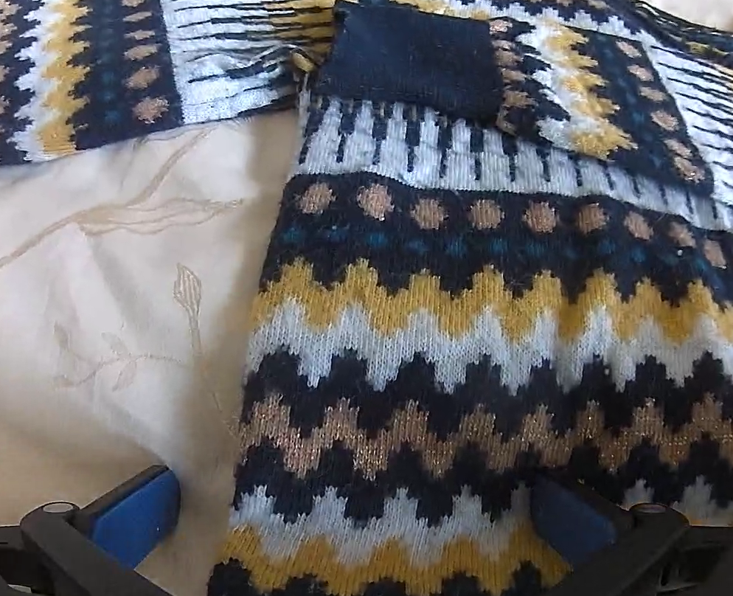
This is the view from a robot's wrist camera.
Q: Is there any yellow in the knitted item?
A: Yes, it has yellow zigzag bands.
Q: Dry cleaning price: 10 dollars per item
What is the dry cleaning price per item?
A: 10 dollars
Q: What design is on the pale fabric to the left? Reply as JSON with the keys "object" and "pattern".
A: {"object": "pale fabric", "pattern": "leaves and stems"}
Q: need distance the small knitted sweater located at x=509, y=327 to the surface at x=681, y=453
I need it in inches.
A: about 2.2 inches
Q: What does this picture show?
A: A patterned knitted garment lies on a cream fabric with a leafy design, with the two blue-padded jaws of a gripper at the bottom edge.
